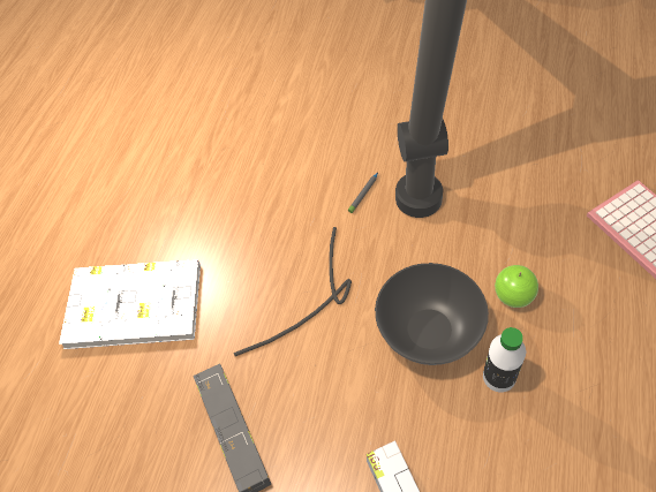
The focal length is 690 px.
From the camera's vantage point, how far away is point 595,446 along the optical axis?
3.260ft

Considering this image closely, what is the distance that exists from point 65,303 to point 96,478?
1.018ft

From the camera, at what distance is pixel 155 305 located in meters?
1.159

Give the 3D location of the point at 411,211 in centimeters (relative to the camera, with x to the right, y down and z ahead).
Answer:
(14.9, -6.2, 123.0)

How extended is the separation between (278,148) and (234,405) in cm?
53.7

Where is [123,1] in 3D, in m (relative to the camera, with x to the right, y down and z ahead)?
(-0.477, -0.574, 1.652)

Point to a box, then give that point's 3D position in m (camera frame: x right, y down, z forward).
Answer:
(232, 431), at (-0.136, 0.266, 1.014)

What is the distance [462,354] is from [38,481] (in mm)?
636

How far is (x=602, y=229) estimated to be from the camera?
3.930ft

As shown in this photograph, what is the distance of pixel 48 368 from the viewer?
1133 millimetres

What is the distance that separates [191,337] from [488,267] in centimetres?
50.6

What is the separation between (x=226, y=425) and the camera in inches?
40.14

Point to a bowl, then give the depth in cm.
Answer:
(431, 313), 113.0 cm

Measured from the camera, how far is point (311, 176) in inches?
51.80

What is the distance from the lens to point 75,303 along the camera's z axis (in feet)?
3.849

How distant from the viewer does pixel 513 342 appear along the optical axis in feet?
3.109
